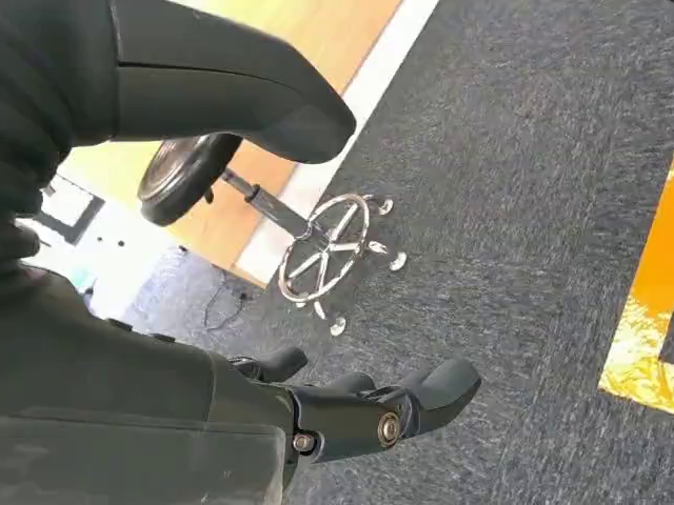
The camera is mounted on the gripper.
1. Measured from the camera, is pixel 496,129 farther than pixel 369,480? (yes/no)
Yes.
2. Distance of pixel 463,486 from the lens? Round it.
Approx. 65 centimeters.
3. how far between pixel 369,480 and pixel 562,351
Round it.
Approx. 39 centimeters.
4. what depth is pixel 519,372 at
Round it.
Approx. 68 centimeters.
